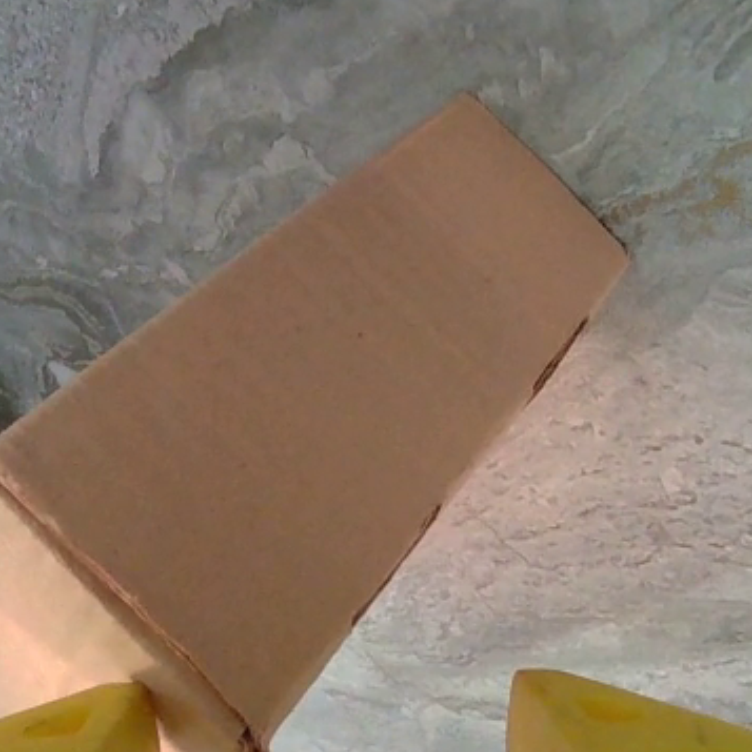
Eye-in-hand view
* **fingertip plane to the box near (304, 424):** 1.9 centimeters
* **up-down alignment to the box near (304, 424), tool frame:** 2.7 centimeters up
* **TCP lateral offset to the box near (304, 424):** 0.4 centimeters to the left
